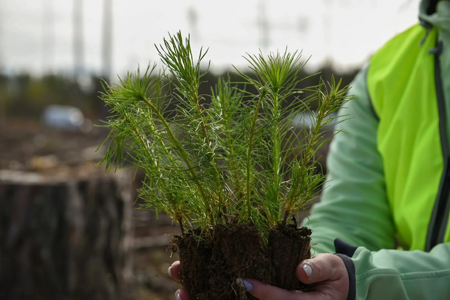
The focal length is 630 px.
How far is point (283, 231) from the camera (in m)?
0.609
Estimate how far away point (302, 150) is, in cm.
61.5
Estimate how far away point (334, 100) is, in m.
0.599
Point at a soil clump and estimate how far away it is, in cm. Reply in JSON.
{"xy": [240, 259], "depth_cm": 59.6}
